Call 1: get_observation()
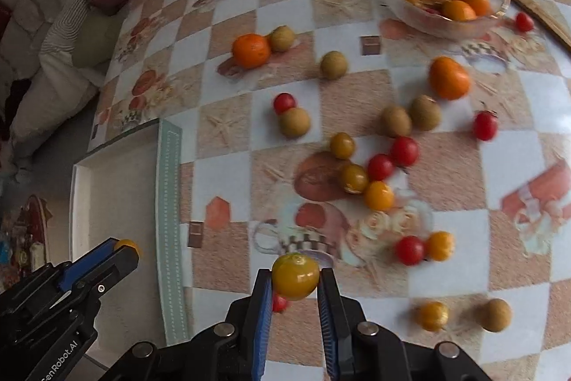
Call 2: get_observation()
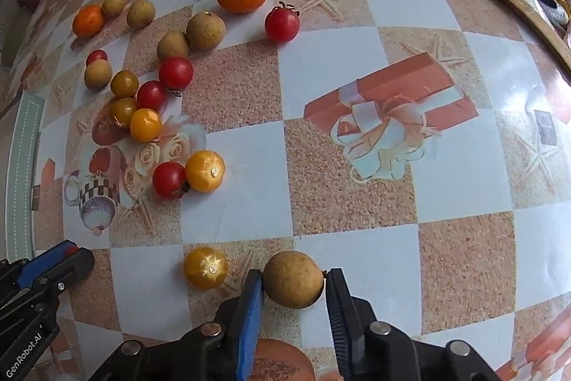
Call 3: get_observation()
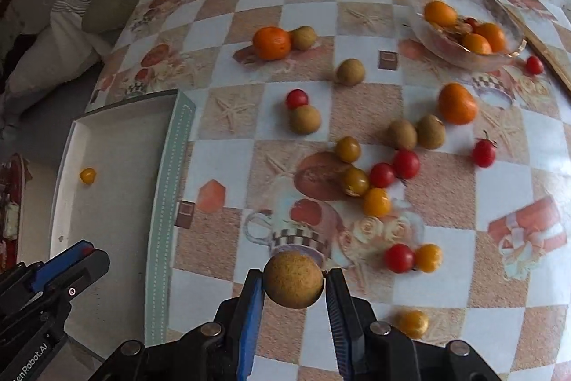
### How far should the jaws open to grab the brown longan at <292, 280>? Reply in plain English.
roughly 0.025 metres

